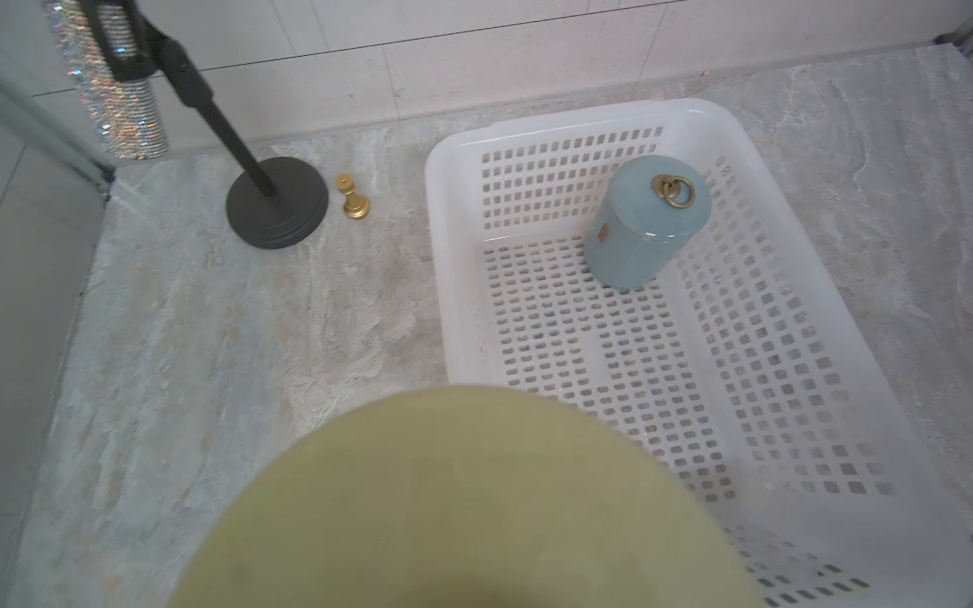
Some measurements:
Input: Would a small pan to the left move the green canister closer to the edge of the picture?
Output: yes
Input: Pushing the green canister from its left side in the image, would it travel toward the middle or the edge of the photo?
Output: the edge
